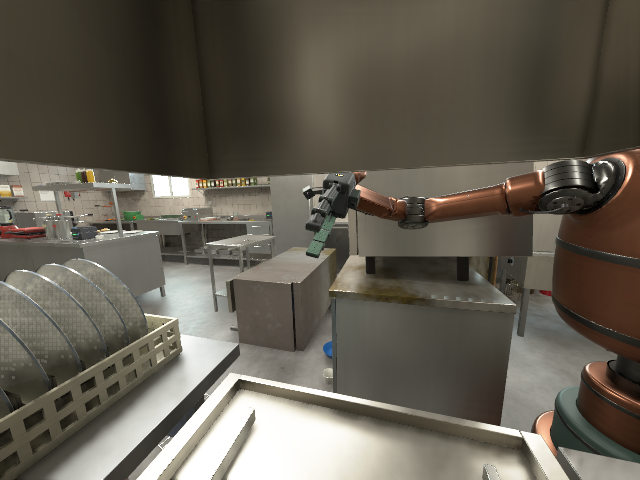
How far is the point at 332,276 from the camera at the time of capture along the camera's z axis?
284.7 centimetres

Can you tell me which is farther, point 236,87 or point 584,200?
point 584,200

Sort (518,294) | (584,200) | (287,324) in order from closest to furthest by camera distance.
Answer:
(584,200)
(287,324)
(518,294)

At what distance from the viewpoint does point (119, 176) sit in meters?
5.199

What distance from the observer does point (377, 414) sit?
43.3 cm

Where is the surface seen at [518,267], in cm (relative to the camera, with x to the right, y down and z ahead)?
(178.4, 24.7, 209.7)

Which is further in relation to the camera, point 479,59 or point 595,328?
point 595,328

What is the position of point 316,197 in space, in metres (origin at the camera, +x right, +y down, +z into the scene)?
(-0.057, -0.688, 3.778)

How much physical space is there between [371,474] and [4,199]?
270.52 inches

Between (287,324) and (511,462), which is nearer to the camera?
(511,462)

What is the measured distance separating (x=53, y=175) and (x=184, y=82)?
268.82 inches

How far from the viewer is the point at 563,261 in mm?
632

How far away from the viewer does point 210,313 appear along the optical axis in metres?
2.640

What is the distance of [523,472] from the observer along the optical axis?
346 mm

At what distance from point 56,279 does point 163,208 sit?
19.569ft

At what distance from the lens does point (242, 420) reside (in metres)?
0.412

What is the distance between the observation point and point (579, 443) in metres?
0.645

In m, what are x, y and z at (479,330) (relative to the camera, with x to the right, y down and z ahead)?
(0.605, 0.343, 0.886)

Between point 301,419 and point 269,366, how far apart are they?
4.973 feet

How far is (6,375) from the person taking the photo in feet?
1.156

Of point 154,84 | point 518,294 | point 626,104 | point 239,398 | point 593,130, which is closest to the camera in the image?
point 626,104

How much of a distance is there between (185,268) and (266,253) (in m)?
1.674

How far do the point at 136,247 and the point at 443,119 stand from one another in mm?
3417
